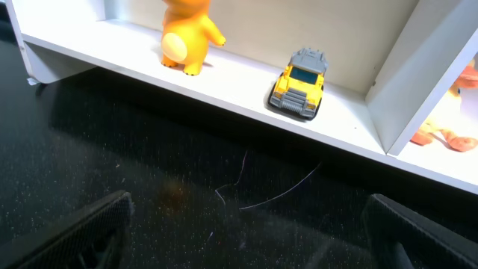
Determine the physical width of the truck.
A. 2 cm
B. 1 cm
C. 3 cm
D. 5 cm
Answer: D. 5 cm
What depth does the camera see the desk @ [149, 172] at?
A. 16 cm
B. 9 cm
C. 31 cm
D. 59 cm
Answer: C. 31 cm
